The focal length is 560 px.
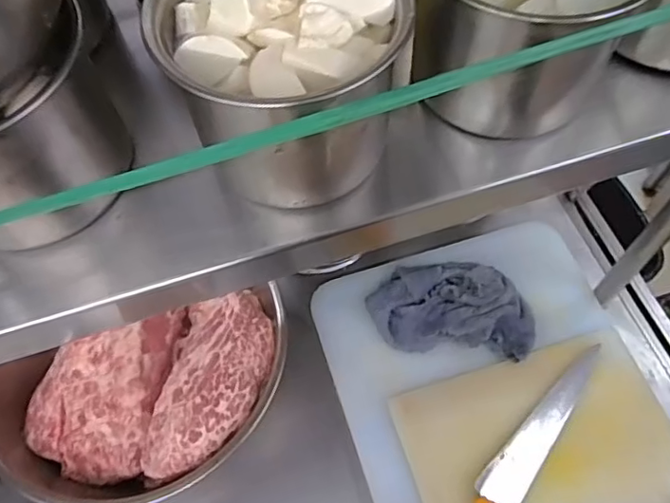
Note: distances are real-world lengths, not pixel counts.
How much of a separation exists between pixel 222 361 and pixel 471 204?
413 mm

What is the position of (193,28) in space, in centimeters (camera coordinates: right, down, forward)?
(-6.5, -10.1, 26.3)

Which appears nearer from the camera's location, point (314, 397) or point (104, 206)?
point (104, 206)

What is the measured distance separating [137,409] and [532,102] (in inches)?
18.38

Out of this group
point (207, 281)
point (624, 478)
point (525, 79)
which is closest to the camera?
point (525, 79)

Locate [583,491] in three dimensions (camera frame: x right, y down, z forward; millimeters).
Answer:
(267, 258, 581)

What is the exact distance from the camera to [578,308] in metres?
0.680

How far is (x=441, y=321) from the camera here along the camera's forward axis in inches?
25.78

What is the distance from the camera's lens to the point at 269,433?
65.8 cm

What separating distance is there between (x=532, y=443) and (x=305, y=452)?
0.258 meters

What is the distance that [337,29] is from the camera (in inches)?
9.91

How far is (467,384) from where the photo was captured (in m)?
0.649

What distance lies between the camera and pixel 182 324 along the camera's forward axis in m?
0.657

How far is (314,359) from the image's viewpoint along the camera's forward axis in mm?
680

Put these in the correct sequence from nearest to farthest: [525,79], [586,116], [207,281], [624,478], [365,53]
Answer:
[365,53], [525,79], [586,116], [624,478], [207,281]

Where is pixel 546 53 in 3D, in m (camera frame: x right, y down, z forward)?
(0.099, -0.092, 0.267)

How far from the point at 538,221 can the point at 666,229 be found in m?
0.228

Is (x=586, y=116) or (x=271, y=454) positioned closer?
(x=586, y=116)

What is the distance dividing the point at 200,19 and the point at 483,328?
49.2 cm

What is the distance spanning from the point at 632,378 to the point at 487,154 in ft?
1.344

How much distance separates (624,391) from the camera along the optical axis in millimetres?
625

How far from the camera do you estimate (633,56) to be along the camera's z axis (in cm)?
35.3

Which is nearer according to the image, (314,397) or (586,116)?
(586,116)
